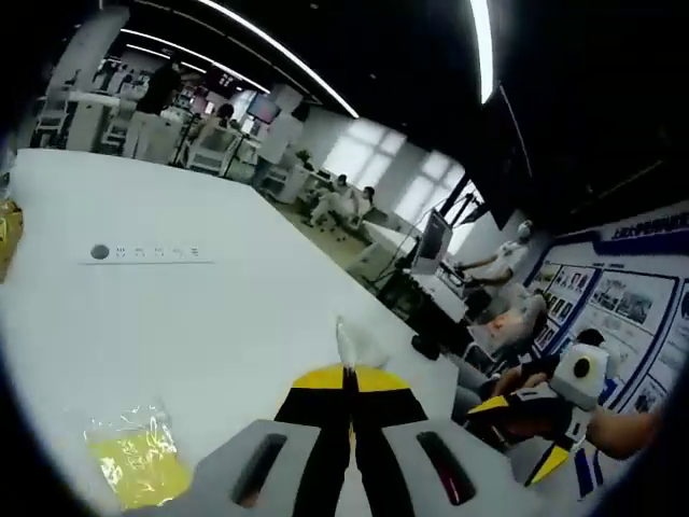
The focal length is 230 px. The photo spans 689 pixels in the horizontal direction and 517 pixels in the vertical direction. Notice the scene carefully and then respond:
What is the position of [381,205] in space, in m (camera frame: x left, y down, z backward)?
(-0.710, -1.169, -4.885)

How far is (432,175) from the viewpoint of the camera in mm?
4459

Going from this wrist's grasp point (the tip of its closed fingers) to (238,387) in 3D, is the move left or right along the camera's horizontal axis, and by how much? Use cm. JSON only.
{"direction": "left", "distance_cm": 13.9}

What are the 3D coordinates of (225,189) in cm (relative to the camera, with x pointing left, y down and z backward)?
(50.8, -28.6, -81.0)

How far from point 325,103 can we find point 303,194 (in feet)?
10.687

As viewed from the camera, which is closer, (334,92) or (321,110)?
(334,92)

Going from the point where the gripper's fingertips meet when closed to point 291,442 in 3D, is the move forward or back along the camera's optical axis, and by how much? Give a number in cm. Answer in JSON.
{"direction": "back", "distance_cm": 8.0}

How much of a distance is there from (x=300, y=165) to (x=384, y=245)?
115.82 inches

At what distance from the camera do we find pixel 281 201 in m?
4.032

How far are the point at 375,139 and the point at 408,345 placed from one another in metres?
5.350

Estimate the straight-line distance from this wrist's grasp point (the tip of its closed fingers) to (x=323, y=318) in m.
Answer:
0.368

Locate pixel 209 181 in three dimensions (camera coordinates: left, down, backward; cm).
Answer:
(58.2, -32.0, -78.2)

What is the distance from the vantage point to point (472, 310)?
2.033m

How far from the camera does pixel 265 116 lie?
2971 millimetres

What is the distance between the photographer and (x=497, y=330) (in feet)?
4.739

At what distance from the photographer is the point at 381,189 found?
486.8 centimetres

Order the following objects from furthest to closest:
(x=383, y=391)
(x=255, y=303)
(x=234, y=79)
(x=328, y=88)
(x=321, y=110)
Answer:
1. (x=321, y=110)
2. (x=328, y=88)
3. (x=234, y=79)
4. (x=255, y=303)
5. (x=383, y=391)

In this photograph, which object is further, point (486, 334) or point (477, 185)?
point (486, 334)

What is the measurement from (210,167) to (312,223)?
2.012m

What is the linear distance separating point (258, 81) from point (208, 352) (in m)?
6.839

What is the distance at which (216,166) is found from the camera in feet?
7.321

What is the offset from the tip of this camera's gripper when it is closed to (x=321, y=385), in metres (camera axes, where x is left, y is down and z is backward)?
(0.009, 0.002, 0.041)

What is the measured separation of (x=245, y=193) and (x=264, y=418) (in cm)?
91.9

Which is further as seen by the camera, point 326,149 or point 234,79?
point 326,149

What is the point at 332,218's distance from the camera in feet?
14.181

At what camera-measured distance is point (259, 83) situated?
449.1 centimetres

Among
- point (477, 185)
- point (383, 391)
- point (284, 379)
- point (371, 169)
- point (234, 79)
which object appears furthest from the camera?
point (371, 169)
